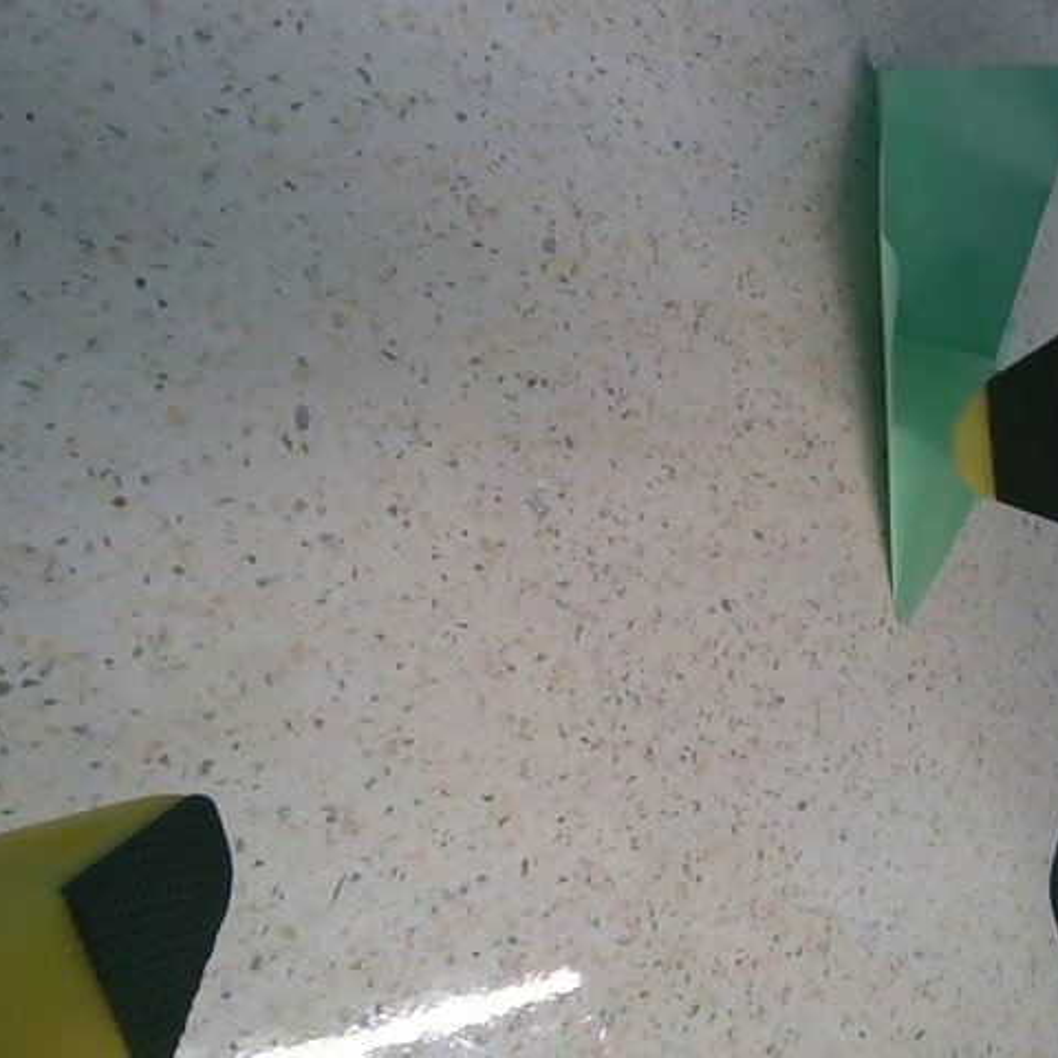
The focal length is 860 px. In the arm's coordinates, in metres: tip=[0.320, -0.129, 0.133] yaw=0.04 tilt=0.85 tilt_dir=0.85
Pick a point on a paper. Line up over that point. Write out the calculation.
Paper: at (970, 137)
Spot straight below the gripper: (301, 725)
Error right in the image: about 0.226 m
Error up in the image: about 0.202 m
Image right, in the arm's axes = (cos(yaw), sin(yaw)) = (cos(0.04), sin(0.04)) = (0.999, 0.040)
Image up, in the arm's axes = (-sin(yaw), cos(yaw)) = (-0.040, 0.999)
Move = error right * image right + error up * image up = 0.226 * (0.999, 0.040) + 0.202 * (-0.040, 0.999) = (0.218, 0.211) m
Target = tip + move = (0.320, -0.129) + (0.218, 0.211) = (0.538, 0.082) m
Distance to move = sqrt(0.218^2 + 0.211^2) = 0.303 m
Lined up before the move (within 0.02 m)? 0.303 >= 0.02, so no
